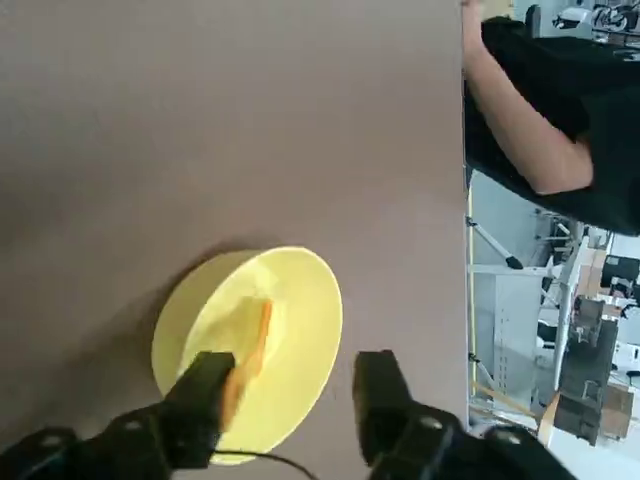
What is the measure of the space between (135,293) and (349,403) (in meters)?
0.253

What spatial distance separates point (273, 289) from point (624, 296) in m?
2.302

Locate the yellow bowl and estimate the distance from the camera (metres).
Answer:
(301, 329), 0.258 metres

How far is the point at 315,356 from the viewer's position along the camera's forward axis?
0.833 ft

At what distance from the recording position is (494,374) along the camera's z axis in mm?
2601

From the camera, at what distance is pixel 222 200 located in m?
0.219

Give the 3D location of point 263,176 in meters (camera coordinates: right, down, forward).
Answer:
(-0.037, -0.042, 0.240)

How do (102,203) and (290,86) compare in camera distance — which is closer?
(102,203)

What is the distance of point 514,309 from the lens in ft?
7.334

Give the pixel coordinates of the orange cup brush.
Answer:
(258, 354)

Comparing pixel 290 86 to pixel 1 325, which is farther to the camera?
pixel 290 86

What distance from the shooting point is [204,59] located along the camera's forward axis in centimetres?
19.6

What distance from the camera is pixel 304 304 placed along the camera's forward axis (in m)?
0.254

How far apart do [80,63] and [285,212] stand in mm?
138

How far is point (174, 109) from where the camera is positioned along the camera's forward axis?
0.619 ft

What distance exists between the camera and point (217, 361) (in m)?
0.131

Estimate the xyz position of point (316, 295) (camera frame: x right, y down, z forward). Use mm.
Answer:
(-4, 33, 247)

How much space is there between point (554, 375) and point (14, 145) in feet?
8.449

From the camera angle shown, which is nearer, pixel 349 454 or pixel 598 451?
pixel 349 454
